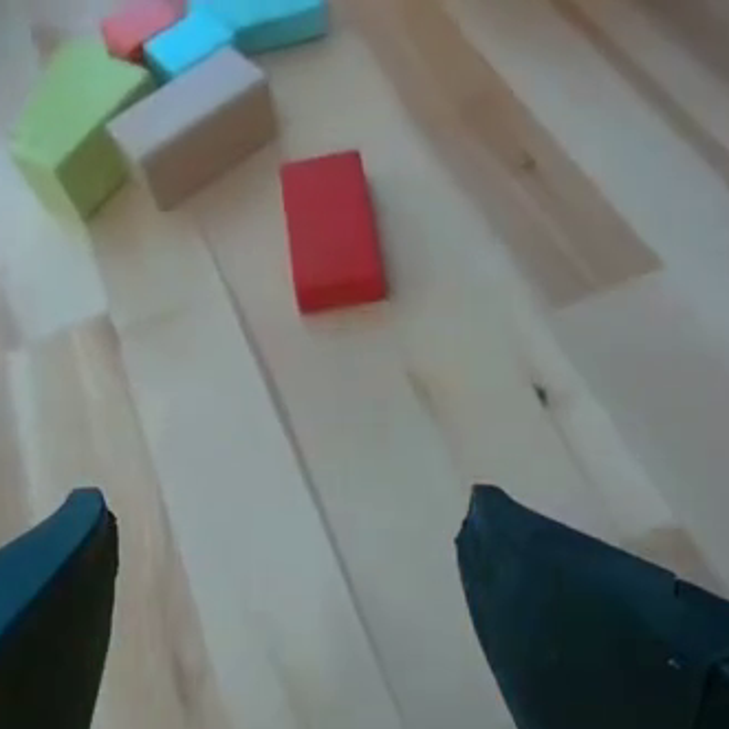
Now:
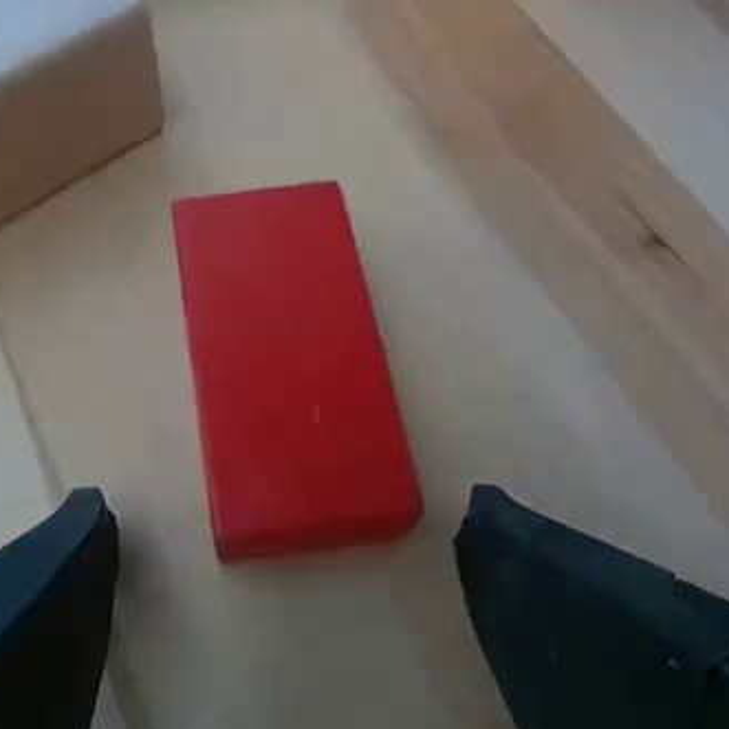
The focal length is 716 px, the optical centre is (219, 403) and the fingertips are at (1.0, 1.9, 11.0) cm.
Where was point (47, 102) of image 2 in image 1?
[224, 126]
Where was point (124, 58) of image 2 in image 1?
[258, 103]
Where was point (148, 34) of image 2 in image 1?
[269, 90]
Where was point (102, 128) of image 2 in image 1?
[248, 137]
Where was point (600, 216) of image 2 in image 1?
[505, 157]
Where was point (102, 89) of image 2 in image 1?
[249, 118]
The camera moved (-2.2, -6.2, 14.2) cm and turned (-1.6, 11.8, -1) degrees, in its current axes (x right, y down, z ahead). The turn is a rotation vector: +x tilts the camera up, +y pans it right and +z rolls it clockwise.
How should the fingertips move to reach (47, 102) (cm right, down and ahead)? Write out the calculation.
In image 1: (224, 126)
Lens distortion: small
With the camera's turn undone = (224, 126) rotated by (1.6, -11.8, 1) degrees = (79, 96)
Disparity in x = 79 − 47 = 32 px
Pixels from centre = 79 − 219 = -140 px
Depth = (focal length × move right − pixels from centre × move ahead) ÷ disparity = (716 × (-2.2) − (-140) × 14.2) ÷ 32 = (-1575.2 − (-1988)) ÷ 32 = 412.8 ÷ 32 = 12.9 cm
Right of the camera = (x − centre x) × depth ÷ focal length = (47 − 219) × 12.9 ÷ 716 = -3.1 cm
Down from the camera = (y − centre y) × depth ÷ focal length = (102 − 403) × 12.9 ÷ 716 = -5.4 cm
From the fingertips = (right, down, depth) − fingertips = (-3.1, -5.4, 12.9) − (1.0, 1.9, 11.0) = (-4.1, -7.3, 1.9) cm
Is that point where the fingertips would close? no
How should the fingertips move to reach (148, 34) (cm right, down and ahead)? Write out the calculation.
In image 1: (269, 90)
Lens distortion: small, but there's too little parallax to triangulate reliably
Depth by eye ≈ 13.0 cm
Right of the camera = (x − centre x) × depth ÷ focal length = (148 − 219) × 13.0 ÷ 716 = -1.3 cm
Down from the camera = (y − centre y) × depth ÷ focal length = (34 − 403) × 13.0 ÷ 716 = -6.7 cm
From the fingertips = (right, down, depth) − fingertips = (-1.3, -6.7, 13.0) − (1.0, 1.9, 11.0) = (-2.3, -8.6, 2.0) cm
Is that point where the fingertips would close? no
